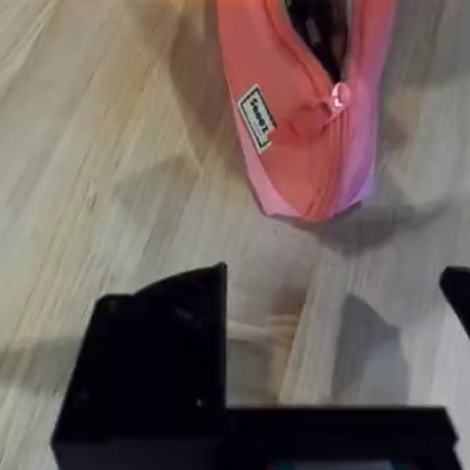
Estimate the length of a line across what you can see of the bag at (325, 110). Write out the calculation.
True span ≈ 8.9 cm
Endpoints: (235, 110), (377, 110)
Span in pixels = 377 − 235 = 142 px
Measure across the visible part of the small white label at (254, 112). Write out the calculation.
True span ≈ 3.6 cm
Endpoints: (246, 93), (269, 144)
Span in pixels = √((269 − 246)² + (144 − 93)²) = 56 px
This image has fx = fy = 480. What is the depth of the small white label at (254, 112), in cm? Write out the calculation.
Depth = focal length × true span ÷ span in pixels = 480 × 3.6 ÷ 56 = 30.9 cm
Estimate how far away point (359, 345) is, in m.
0.298
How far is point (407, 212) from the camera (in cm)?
32.9
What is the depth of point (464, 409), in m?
0.295
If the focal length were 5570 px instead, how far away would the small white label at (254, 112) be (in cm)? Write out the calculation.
Depth = focal length × true span ÷ span in pixels = 5570 × 3.6 ÷ 56 = 358.1 cm
